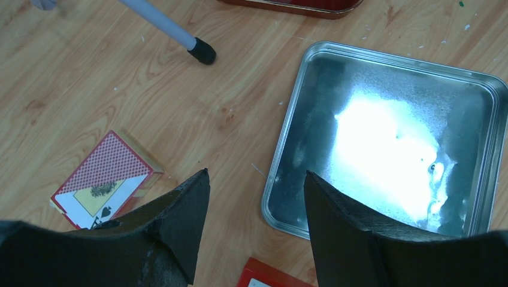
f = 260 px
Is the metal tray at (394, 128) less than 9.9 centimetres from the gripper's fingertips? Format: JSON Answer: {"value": false}
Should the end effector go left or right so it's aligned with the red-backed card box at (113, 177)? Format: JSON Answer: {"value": "left"}
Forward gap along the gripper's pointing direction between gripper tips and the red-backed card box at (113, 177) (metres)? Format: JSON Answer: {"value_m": 0.051}
